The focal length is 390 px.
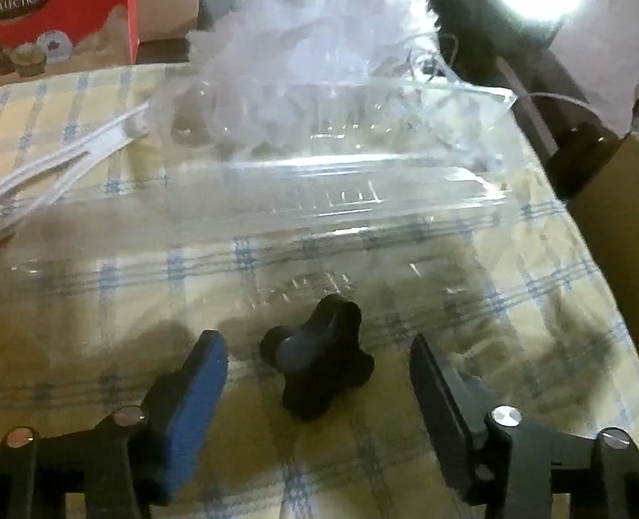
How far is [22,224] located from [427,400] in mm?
181

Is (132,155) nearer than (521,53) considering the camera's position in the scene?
Yes

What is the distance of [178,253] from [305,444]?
0.301 ft

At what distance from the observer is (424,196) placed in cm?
20.6

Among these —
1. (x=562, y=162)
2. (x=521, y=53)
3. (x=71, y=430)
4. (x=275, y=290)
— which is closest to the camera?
(x=71, y=430)

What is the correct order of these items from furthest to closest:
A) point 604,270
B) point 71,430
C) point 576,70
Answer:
point 576,70 > point 604,270 > point 71,430

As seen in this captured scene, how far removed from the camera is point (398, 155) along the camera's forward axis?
0.718ft

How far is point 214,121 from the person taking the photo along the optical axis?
6.34 inches

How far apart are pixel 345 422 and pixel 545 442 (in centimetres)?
8.4

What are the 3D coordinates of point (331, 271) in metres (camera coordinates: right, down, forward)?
(0.005, 0.005, 0.170)

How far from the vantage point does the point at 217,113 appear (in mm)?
158

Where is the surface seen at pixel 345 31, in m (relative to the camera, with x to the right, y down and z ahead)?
(0.013, -0.111, 0.169)

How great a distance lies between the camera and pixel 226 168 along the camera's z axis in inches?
7.38

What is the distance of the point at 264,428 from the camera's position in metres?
0.13

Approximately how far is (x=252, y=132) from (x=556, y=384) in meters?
0.19

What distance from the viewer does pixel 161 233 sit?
16.1 centimetres

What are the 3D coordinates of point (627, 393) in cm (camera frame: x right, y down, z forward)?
(17.8, 8.1, 16.7)

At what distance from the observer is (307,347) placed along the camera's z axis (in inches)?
4.82

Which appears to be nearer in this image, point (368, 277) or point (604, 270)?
point (368, 277)

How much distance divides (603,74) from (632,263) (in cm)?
76.7

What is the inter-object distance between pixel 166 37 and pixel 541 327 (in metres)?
0.64

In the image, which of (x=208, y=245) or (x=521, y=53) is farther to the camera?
(x=521, y=53)

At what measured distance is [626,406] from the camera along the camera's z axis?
16.2 cm
